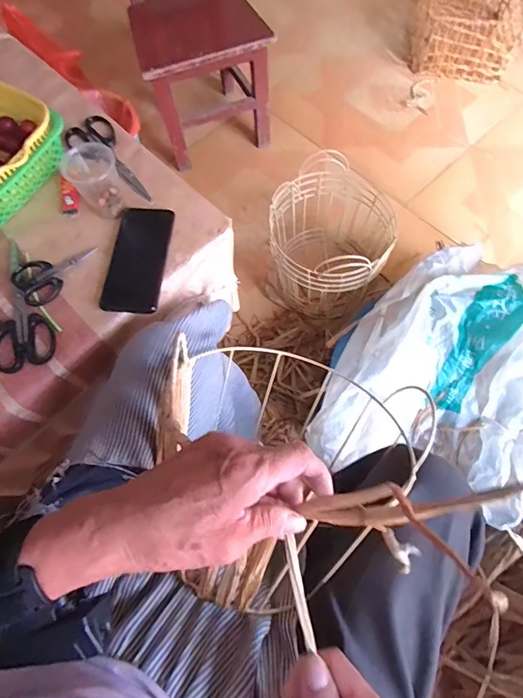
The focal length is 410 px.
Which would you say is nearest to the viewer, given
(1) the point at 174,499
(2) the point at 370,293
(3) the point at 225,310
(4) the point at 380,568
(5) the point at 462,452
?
(1) the point at 174,499

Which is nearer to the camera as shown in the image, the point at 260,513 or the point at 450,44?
the point at 260,513

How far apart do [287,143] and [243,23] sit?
303 millimetres

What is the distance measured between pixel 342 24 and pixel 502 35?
525 millimetres

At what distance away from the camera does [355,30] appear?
1.366 metres

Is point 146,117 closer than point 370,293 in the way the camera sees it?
No

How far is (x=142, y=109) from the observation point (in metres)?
1.301

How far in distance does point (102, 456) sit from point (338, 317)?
680 millimetres

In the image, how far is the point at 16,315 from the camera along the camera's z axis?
53.2 cm

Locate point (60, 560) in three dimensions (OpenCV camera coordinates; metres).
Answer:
(-0.119, 0.126, 0.244)

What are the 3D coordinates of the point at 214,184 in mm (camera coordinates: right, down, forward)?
(-133, -462, 1156)

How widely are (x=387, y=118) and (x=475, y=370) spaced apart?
859 millimetres

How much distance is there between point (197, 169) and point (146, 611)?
1.106 metres

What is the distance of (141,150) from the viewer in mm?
643

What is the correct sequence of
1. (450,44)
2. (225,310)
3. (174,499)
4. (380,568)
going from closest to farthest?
(174,499) < (380,568) < (225,310) < (450,44)

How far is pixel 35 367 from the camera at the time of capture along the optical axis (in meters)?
0.510

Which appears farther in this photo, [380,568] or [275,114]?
[275,114]

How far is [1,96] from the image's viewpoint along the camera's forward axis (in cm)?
62.3

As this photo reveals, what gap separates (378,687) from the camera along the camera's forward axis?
34.7cm

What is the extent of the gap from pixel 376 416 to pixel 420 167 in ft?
2.733

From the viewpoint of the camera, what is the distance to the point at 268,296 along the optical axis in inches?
39.61

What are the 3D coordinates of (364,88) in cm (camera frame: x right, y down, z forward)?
(31.8, -80.0, 126.2)

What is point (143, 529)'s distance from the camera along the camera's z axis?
251 mm
